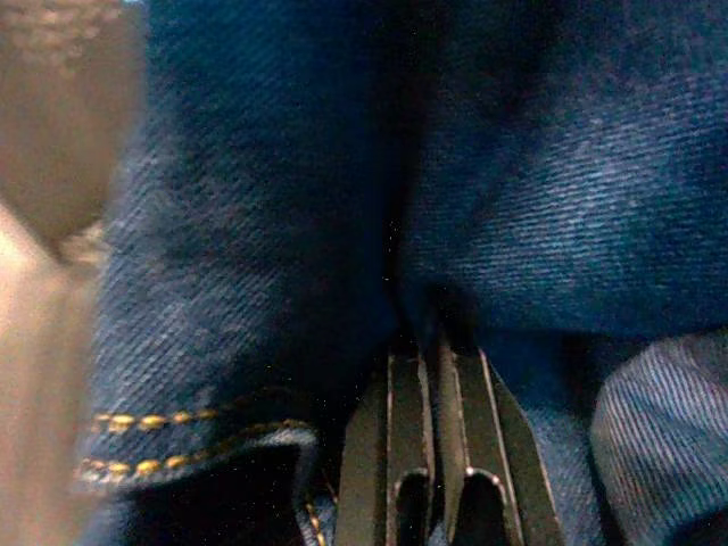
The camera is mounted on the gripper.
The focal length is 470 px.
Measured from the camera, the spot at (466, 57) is 6.3 cm away.
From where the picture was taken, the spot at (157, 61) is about 5.2 cm away.
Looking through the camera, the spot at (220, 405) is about 6.1 cm away.
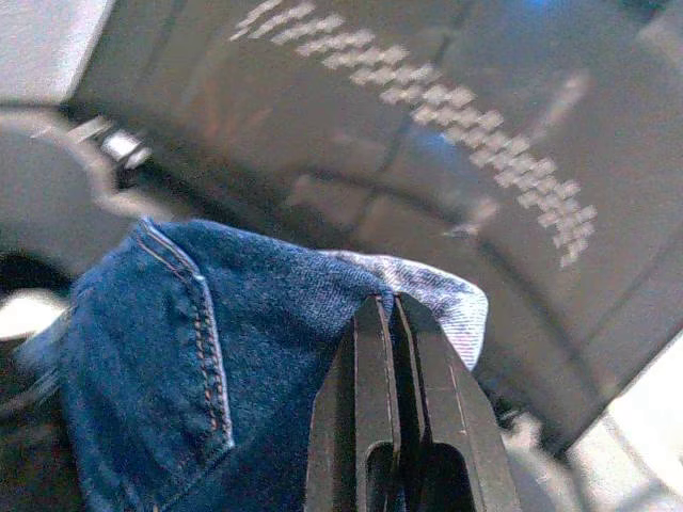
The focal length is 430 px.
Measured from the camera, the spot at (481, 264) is 27.6 cm away.
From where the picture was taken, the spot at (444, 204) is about 27.5 cm away.
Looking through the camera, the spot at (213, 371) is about 12.0 cm away.
